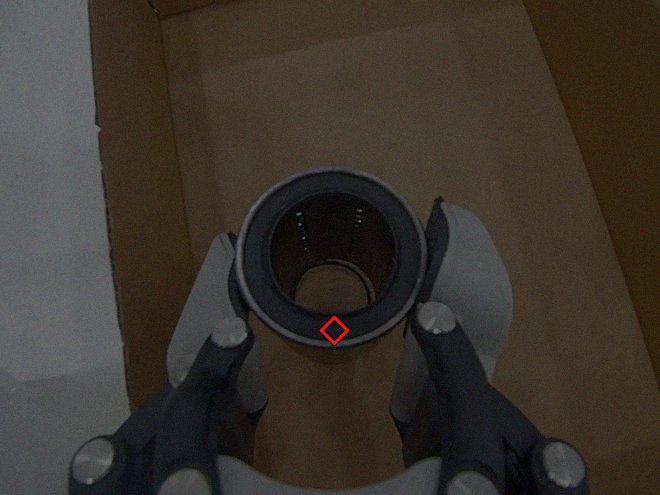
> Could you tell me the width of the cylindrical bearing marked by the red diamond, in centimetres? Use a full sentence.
In reality, the cylindrical bearing marked by the red diamond is 5.3 cm wide.
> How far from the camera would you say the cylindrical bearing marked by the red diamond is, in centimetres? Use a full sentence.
The scene depth at the cylindrical bearing marked by the red diamond is 10.1 cm.
